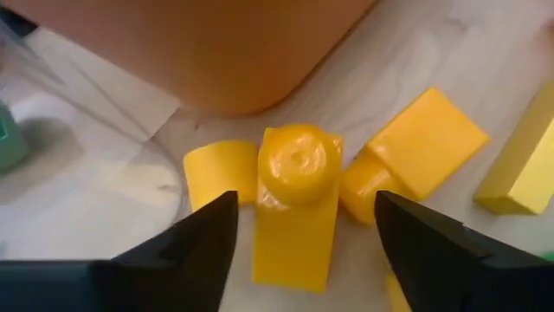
the yellow one-stud block est. width ... 3.0 cm
depth at the yellow one-stud block ... 10.0 cm
